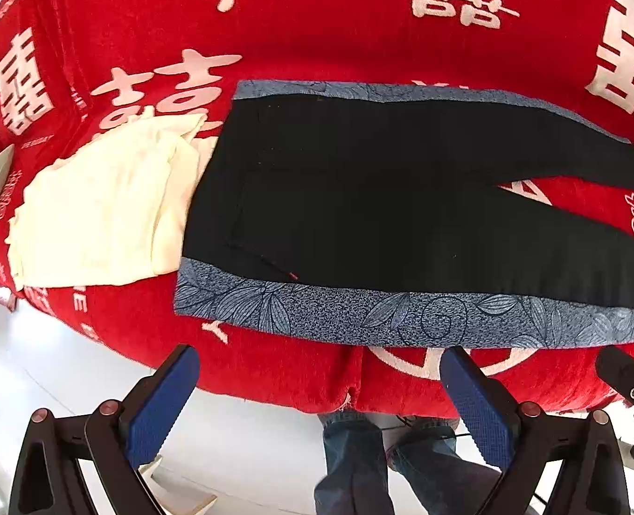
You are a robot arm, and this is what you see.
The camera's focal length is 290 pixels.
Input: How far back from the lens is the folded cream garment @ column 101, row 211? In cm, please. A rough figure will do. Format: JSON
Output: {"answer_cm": 35}
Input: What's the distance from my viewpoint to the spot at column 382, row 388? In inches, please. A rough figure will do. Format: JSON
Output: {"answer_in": 12}
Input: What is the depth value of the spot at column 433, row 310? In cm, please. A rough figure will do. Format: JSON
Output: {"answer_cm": 26}
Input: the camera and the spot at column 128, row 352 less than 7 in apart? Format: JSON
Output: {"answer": false}
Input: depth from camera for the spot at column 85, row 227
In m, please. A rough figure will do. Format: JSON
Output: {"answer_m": 0.35}
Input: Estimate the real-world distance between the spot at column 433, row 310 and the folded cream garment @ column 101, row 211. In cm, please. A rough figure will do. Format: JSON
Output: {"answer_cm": 47}
